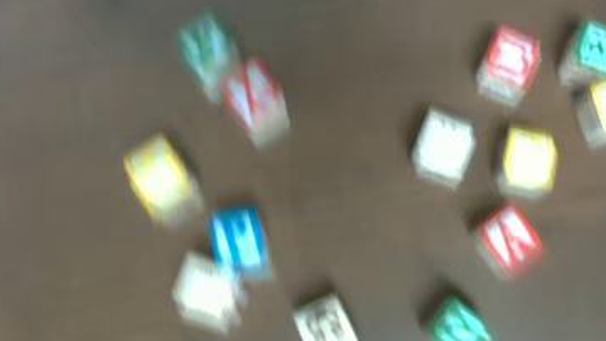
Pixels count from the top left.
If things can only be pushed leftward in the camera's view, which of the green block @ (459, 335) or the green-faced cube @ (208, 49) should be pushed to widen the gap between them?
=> the green-faced cube
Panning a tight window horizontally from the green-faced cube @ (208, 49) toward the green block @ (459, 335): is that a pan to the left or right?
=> right
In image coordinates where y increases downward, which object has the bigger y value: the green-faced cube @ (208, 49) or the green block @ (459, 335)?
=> the green block
